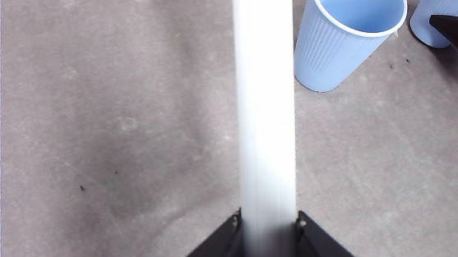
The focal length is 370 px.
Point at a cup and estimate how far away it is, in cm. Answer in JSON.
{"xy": [357, 4], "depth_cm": 34.7}
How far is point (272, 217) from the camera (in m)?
0.12
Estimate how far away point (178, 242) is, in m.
0.30
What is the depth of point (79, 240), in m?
0.29
